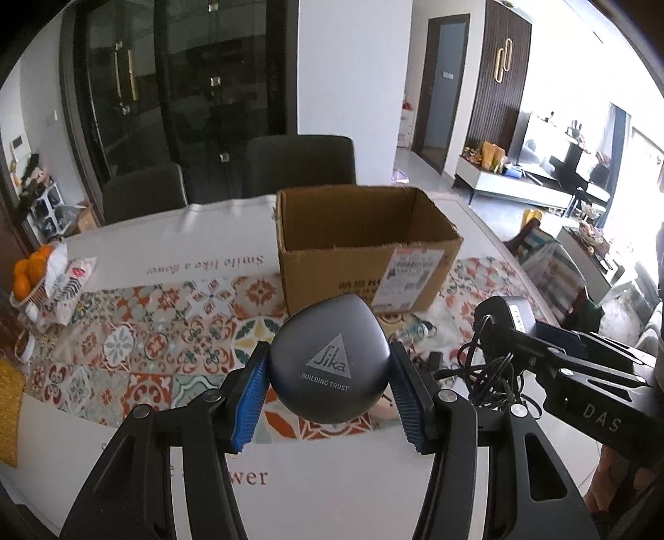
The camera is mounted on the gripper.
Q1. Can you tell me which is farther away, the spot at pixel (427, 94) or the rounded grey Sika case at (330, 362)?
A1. the spot at pixel (427, 94)

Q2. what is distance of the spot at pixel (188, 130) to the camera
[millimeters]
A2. 1130 mm

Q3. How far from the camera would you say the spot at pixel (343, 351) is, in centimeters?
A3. 8.8 cm

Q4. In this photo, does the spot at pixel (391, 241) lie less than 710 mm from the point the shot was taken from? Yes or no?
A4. yes

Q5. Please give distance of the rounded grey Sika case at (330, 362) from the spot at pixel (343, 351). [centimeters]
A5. 0.6 cm

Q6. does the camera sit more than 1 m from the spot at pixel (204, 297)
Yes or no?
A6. no

